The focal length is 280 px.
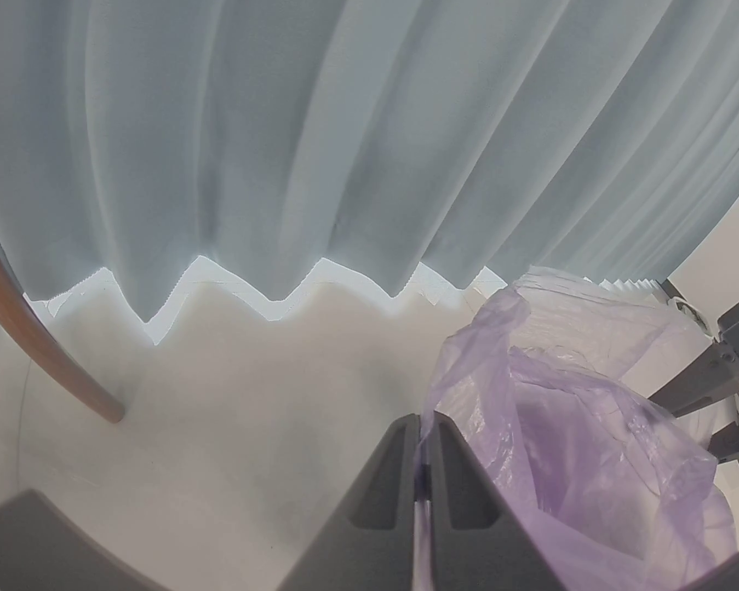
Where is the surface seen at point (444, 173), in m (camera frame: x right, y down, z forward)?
(0.097, -0.163, 0.350)

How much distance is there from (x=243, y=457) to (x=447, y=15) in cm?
55.5

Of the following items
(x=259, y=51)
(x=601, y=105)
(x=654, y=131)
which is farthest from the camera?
(x=654, y=131)

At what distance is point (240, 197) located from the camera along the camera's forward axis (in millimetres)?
337

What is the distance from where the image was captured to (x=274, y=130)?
0.264m

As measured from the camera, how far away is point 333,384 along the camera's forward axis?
1.330 feet

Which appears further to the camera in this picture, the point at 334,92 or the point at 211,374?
the point at 211,374

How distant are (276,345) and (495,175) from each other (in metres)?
0.437

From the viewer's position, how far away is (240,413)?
33.7 centimetres

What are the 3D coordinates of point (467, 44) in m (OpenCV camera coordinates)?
(0.100, -0.282, 0.233)

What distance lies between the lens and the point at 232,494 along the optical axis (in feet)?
0.901

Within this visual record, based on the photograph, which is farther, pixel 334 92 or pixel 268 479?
pixel 268 479

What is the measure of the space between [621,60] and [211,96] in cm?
55.0

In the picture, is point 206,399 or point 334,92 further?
point 206,399

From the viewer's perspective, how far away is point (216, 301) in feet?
1.387

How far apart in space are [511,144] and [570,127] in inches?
3.88

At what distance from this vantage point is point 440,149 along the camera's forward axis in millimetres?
331

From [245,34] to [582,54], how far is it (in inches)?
17.02

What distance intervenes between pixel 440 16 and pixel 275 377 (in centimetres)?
49.3

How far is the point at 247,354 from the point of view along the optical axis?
0.389 meters

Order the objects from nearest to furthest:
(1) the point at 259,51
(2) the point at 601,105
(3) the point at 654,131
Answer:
(1) the point at 259,51, (2) the point at 601,105, (3) the point at 654,131

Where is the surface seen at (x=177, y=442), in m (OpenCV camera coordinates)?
(-0.229, 0.173, 0.288)

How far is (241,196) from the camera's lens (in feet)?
1.101
